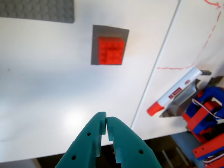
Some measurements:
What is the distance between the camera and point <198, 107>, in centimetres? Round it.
29 centimetres
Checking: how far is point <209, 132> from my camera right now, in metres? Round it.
0.28 metres
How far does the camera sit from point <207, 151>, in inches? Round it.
10 inches
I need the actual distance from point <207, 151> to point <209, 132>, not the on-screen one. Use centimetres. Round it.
5 centimetres
